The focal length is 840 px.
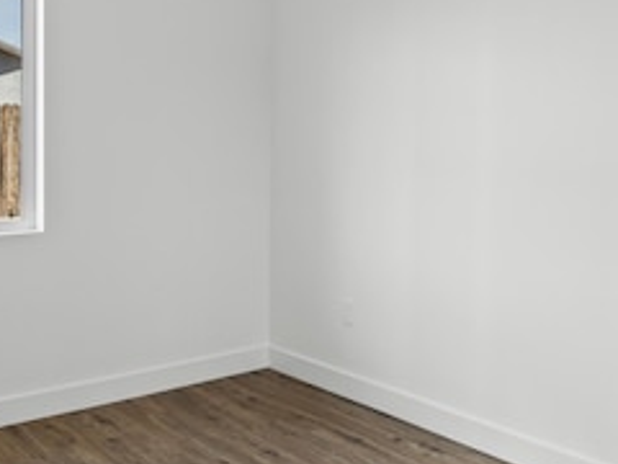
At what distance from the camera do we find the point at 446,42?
351 centimetres

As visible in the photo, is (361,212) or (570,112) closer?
(570,112)

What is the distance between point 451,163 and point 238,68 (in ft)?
4.72

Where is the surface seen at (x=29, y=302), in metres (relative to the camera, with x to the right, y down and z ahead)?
(-1.25, 0.30, 3.87)

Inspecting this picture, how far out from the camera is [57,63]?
3.81m

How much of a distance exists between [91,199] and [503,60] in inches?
79.5

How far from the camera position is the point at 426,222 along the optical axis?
3702 mm

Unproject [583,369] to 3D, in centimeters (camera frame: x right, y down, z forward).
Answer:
(100, 49, 311)

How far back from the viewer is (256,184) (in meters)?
4.56

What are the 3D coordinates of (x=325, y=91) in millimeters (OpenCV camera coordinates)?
(88, -720, 4190)

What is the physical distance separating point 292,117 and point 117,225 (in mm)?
1064

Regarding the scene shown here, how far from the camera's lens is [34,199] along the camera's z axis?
3.90 m

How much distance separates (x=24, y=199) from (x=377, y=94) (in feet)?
5.61

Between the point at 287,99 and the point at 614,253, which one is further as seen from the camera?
the point at 287,99

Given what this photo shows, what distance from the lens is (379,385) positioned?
4.00m

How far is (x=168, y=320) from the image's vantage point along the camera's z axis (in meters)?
4.32

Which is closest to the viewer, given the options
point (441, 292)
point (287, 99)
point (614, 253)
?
point (614, 253)

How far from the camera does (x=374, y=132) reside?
3.92m

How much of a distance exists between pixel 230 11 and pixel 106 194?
3.83 ft

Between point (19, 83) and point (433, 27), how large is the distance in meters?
1.91

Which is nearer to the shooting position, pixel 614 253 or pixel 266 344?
pixel 614 253

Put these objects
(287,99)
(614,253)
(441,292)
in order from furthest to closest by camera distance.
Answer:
(287,99) → (441,292) → (614,253)

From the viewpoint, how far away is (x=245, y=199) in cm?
454
